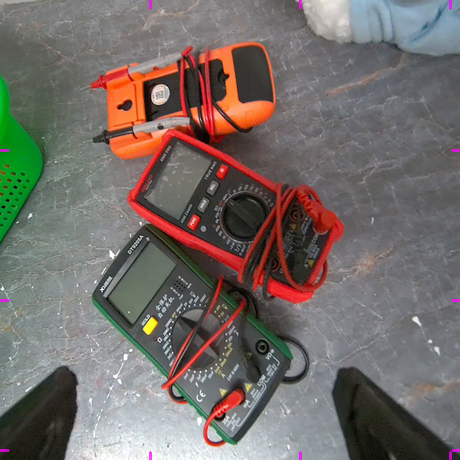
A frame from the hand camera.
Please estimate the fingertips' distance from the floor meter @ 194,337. 12.2 centimetres
